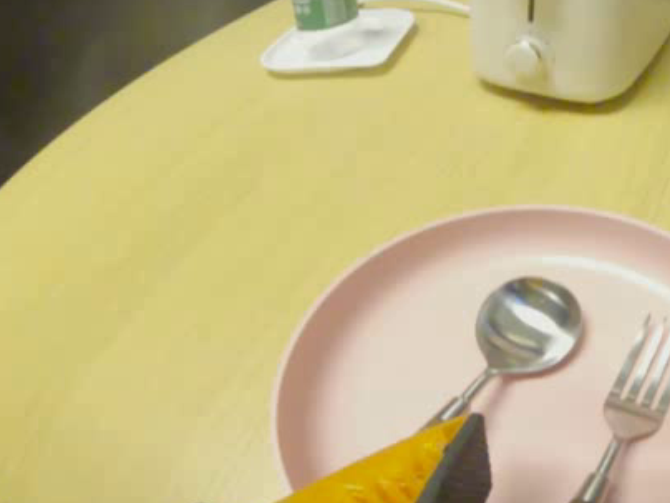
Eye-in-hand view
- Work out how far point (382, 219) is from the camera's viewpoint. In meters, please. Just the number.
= 0.318
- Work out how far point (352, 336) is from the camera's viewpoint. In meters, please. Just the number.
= 0.246
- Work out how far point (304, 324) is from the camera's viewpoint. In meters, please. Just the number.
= 0.232
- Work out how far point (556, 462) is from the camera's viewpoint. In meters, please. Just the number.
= 0.186
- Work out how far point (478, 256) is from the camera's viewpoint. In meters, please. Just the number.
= 0.259
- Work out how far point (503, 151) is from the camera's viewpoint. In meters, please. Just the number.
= 0.335
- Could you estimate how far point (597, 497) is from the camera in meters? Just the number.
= 0.164
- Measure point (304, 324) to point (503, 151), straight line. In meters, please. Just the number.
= 0.193
